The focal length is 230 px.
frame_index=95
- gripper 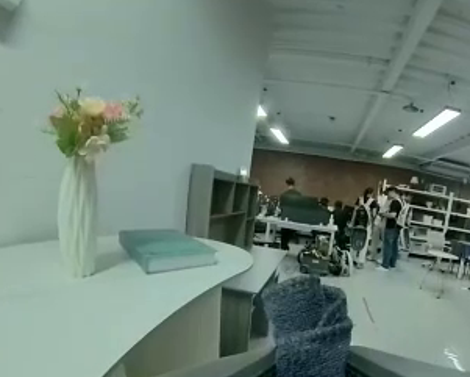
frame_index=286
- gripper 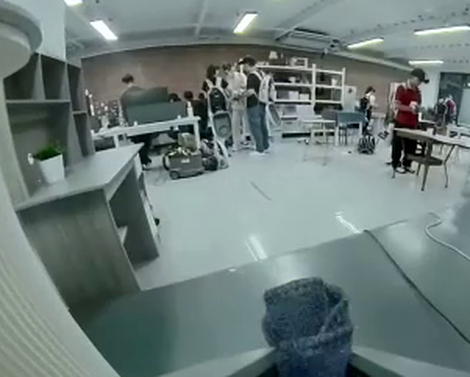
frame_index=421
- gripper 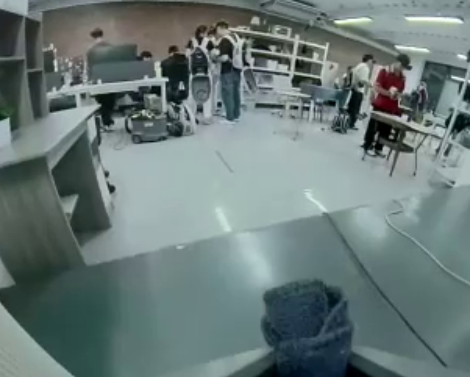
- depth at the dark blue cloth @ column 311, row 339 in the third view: 0.07 m
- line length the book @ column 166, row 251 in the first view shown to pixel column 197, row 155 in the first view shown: 0.90 m
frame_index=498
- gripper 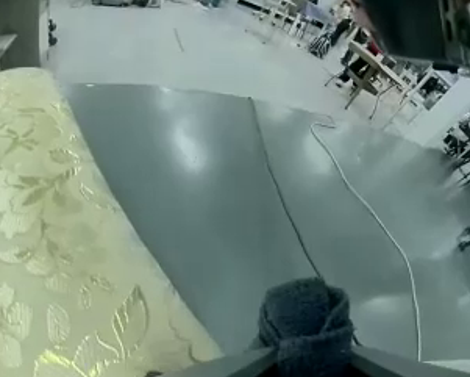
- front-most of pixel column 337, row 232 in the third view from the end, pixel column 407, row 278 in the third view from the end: pixel column 407, row 278 in the third view from the end
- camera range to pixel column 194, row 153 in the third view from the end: 3.36 m
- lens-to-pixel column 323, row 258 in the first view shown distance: 3.34 m
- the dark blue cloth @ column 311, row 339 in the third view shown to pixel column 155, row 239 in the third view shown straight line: 1.50 m
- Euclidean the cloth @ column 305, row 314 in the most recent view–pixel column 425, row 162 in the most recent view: 2.54 m
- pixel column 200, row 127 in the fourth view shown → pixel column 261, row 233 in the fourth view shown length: 0.49 m
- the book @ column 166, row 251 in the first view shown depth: 0.51 m
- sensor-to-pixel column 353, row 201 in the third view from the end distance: 2.24 m
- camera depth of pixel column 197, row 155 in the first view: 1.36 m
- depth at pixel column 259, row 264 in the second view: 0.95 m
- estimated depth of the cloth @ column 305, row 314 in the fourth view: 0.08 m
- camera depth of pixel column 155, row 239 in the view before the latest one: 1.46 m
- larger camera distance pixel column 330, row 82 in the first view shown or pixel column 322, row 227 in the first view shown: pixel column 322, row 227 in the first view shown
